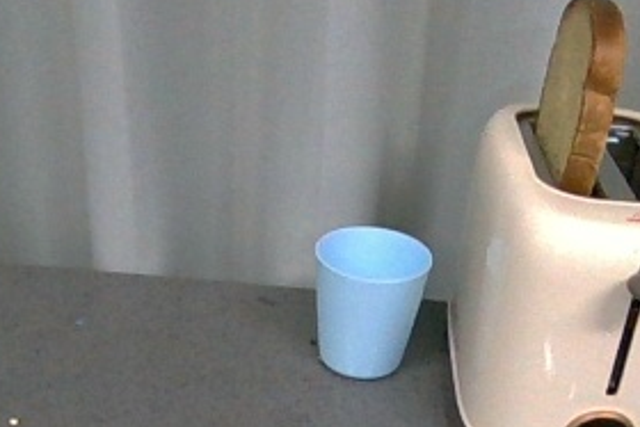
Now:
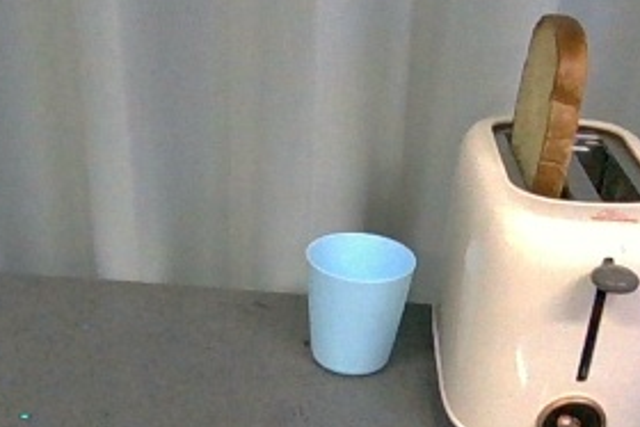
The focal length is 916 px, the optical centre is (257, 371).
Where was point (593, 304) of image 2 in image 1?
[627, 313]
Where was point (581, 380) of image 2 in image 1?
[611, 393]
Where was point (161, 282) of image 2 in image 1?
[160, 274]
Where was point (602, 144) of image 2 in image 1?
[633, 136]
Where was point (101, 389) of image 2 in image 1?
[95, 392]
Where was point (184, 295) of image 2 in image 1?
[184, 289]
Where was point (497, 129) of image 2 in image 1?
[521, 117]
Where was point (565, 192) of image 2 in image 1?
[597, 189]
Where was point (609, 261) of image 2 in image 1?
out of view
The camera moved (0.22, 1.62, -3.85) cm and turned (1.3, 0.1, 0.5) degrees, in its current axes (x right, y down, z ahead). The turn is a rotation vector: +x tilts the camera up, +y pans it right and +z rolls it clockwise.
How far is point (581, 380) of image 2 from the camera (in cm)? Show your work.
Same point in image 1: (611, 393)
Lens distortion: small
Corrected for the turn = (611, 393) rotated by (-1.3, -0.1, -0.5) degrees = (610, 411)
Parallax in y = 411 - 380 = 31 px
Pixels from centre = 411 - 371 = 40 px
Depth = (focal length * move down - pixels from centre * move ahead) / parallax = (916 * 1.62 - 40 * (-3.85)) / 31 = (1483.92 - (-154)) / 31 = 1637.92 / 31 = 52.8 cm
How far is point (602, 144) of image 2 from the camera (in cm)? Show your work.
Same point in image 1: (633, 136)
Lens distortion: small
Corrected for the turn = (633, 136) rotated by (-1.3, -0.1, -0.5) degrees = (627, 155)
Parallax in x = 627 - 602 = 25 px
Pixels from centre = 627 - 257 = 370 px
Depth = (focal length * move right - pixels from centre * move ahead) / parallax = (916 * 0.22 - 370 * (-3.85)) / 25 = (201.52 - (-1424.5)) / 25 = 1626.02 / 25 = 65.0 cm
